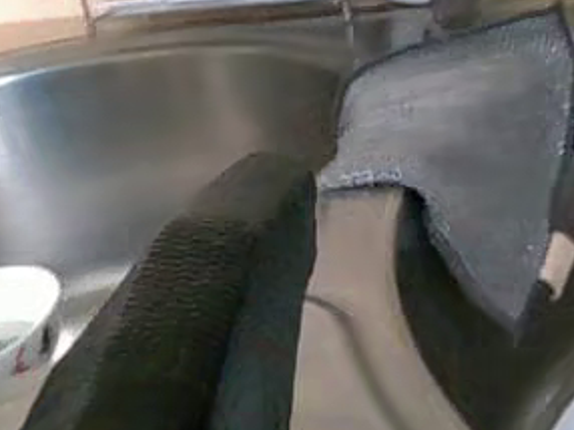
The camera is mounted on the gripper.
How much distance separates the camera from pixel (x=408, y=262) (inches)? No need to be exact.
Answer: Looks like 11 inches.
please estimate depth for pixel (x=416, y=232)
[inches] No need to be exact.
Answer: Roughly 11 inches.
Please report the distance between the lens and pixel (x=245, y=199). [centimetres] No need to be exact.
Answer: It's 8 centimetres away.
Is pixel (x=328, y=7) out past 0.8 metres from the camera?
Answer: No
